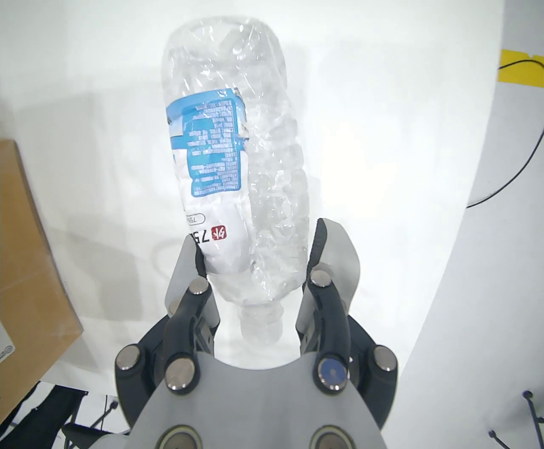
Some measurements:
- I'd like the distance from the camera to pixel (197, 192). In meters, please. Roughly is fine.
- 0.10 m or so.
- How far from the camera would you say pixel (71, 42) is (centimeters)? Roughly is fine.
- 13 cm from the camera.
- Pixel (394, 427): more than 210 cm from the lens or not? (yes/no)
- No.
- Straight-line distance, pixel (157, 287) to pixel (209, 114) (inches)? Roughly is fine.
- The distance is about 7 in.
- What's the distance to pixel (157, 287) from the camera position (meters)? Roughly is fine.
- It's roughly 0.22 m from the lens.
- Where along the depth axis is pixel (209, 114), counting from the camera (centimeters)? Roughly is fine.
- Estimated at 11 cm.
